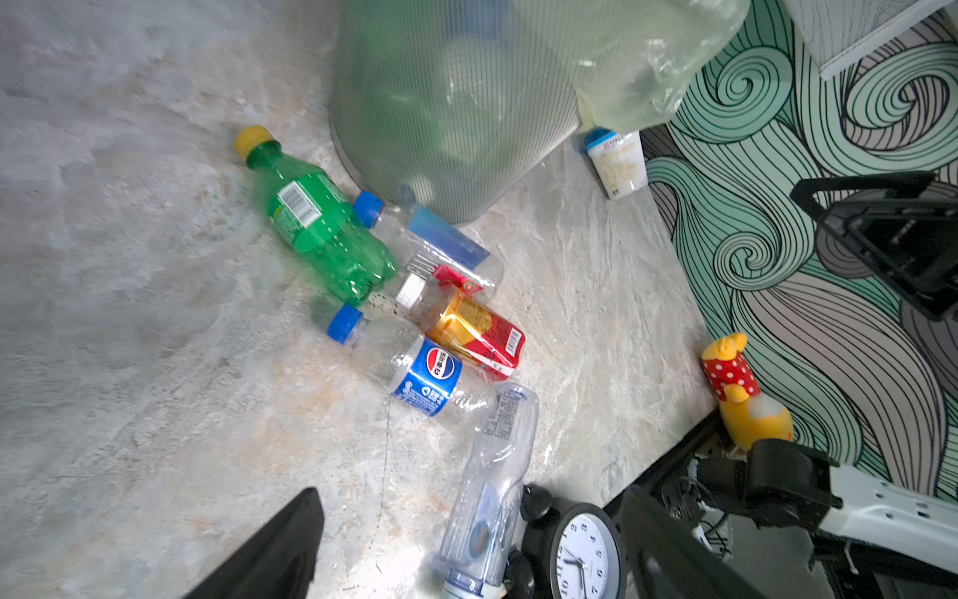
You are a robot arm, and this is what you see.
Input: For the green bottle, is its width over 0.03 metres? (Y/N)
Output: Y
